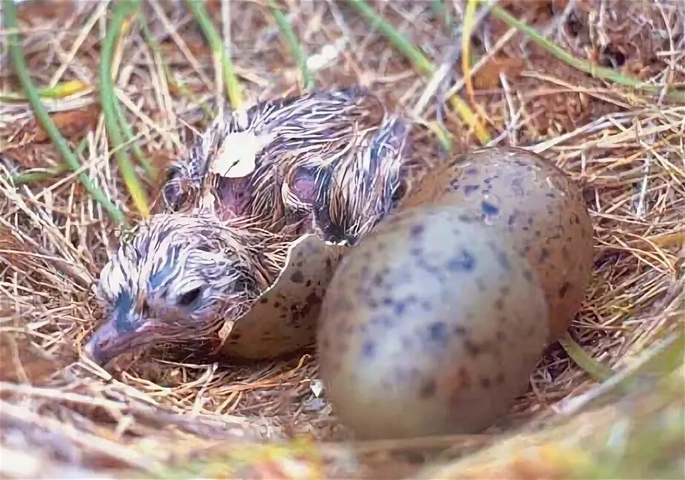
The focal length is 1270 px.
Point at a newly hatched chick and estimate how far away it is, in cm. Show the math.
Pixel: (255, 224)
Edge pixels: (97, 359), (384, 112)
Apparent size = √((384 - 97)² + (359 - 112)²) = 379 px
Physical size ≈ 7.2 cm
Depth = focal length · physical size / apparent size = 1270 · 7.2 / 379 = 24.1 cm
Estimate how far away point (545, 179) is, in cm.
22.1
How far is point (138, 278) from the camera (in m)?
0.22
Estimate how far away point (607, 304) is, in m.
0.23
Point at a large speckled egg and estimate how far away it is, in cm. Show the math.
Pixel: (428, 326)
Edge pixels: (348, 426), (502, 239)
Apparent size = √((502 - 348)² + (426 - 239)²) = 242 px
Physical size ≈ 3.7 cm
Depth = focal length · physical size / apparent size = 1270 · 3.7 / 242 = 19.4 cm
